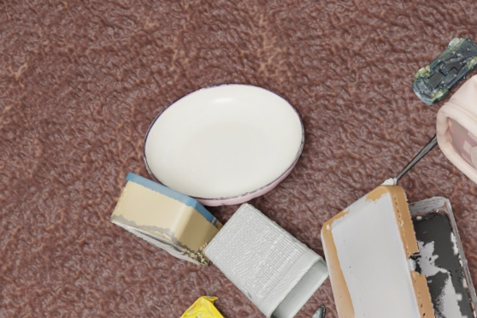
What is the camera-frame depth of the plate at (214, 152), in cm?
93.5
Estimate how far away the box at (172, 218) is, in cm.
88.7
